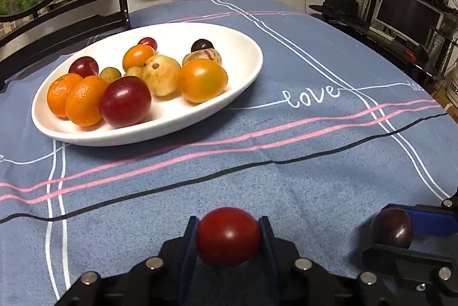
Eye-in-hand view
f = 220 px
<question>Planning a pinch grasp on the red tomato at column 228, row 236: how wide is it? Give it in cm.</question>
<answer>3.2</answer>
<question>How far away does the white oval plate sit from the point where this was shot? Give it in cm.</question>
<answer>22.2</answer>
